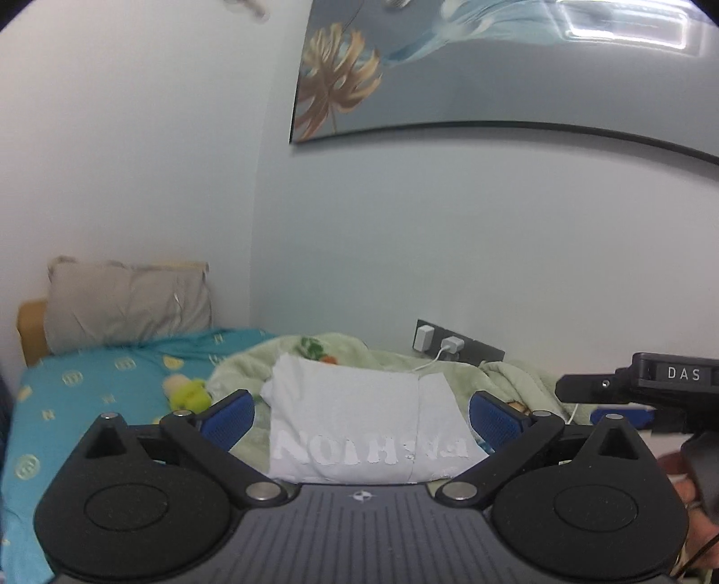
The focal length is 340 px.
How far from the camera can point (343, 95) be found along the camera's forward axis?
3.090ft

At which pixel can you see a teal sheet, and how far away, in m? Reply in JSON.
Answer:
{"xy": [90, 382], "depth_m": 0.756}

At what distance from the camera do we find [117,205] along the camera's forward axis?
3.341 feet

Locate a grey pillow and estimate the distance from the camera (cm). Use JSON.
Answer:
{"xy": [126, 306], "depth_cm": 98.1}

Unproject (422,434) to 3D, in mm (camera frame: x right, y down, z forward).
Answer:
(80, 169, 435)

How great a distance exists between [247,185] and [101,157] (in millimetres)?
712

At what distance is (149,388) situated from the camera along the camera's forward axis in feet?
2.70

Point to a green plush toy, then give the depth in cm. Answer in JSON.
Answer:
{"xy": [189, 391], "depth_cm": 74.7}

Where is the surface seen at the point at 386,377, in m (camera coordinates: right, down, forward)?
(0.035, 0.105, 0.527)

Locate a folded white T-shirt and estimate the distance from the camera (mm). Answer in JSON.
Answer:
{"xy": [360, 418], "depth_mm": 438}

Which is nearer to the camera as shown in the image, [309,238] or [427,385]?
[427,385]

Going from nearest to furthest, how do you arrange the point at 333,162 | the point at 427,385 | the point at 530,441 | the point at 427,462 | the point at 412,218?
the point at 530,441 → the point at 427,462 → the point at 427,385 → the point at 412,218 → the point at 333,162

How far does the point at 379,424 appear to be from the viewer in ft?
1.42

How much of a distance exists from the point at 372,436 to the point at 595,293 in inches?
20.42

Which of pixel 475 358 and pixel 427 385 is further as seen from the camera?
pixel 475 358

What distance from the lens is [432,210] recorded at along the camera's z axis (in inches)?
32.29

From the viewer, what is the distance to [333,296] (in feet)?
3.75

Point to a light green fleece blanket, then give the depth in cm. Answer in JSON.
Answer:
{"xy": [508, 378], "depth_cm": 61.0}

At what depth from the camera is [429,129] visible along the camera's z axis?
2.554ft

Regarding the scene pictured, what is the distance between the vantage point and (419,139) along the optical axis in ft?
2.65

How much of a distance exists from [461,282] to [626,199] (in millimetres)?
445

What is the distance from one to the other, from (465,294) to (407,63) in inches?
26.57
